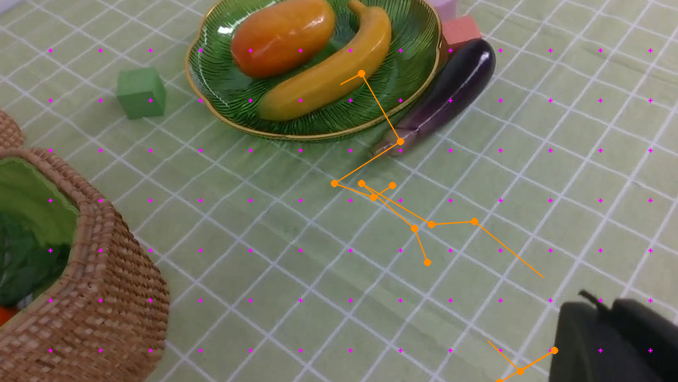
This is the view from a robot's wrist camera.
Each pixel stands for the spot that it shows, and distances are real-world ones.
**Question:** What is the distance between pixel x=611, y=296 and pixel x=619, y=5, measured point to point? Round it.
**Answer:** I get 37 centimeters.

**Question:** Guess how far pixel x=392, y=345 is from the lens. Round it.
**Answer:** 44 centimeters from the camera.

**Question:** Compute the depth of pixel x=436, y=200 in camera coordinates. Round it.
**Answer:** Roughly 52 centimeters.

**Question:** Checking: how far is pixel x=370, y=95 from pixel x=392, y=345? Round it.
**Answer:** Roughly 25 centimeters.

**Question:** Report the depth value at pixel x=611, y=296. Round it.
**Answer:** It's 45 centimeters away.

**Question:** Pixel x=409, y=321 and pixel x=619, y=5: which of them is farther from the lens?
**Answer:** Pixel x=619, y=5 is further away.

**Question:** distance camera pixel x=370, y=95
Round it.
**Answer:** It's roughly 57 centimeters from the lens.

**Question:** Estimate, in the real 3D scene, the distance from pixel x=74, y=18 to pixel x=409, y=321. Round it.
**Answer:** ~56 centimeters

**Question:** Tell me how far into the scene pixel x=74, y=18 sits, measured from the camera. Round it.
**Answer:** About 74 centimeters.

